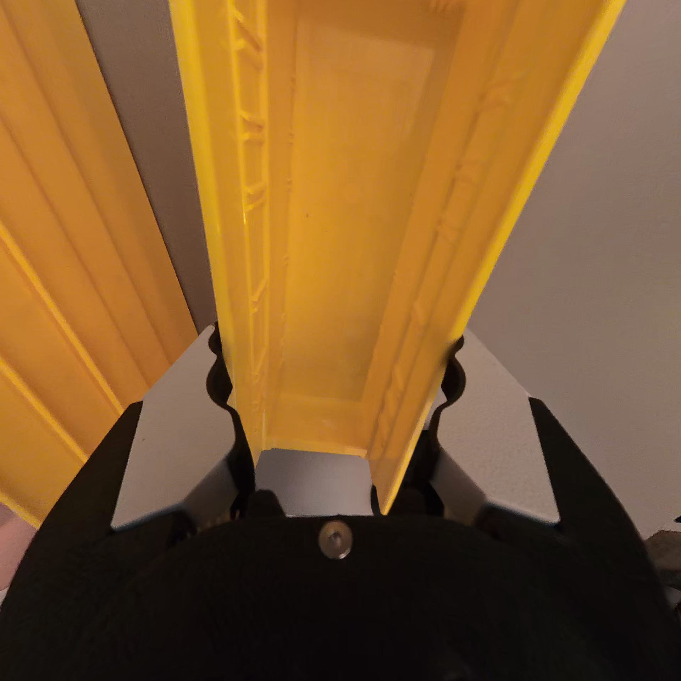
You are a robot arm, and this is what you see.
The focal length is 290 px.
Which one's nearer, point <413, 362> or point <178, 272>? Point <413, 362>.
What distance is the table at <589, 258> from the camera at? Around 19.4 centimeters.
farther from camera: point <141, 317> or point <186, 432>? Point <141, 317>.
What's the z-distance of point <598, 213> from the camera? Around 17.8 centimeters.
Find the distance between point <124, 177> and the camera. Around 16.2 centimeters.
depth of point <151, 210> Around 18.5 centimeters.
How far would I have to move to get from the table at <589, 258> to point <186, 432> in a straight line? Around 25.4 centimeters.
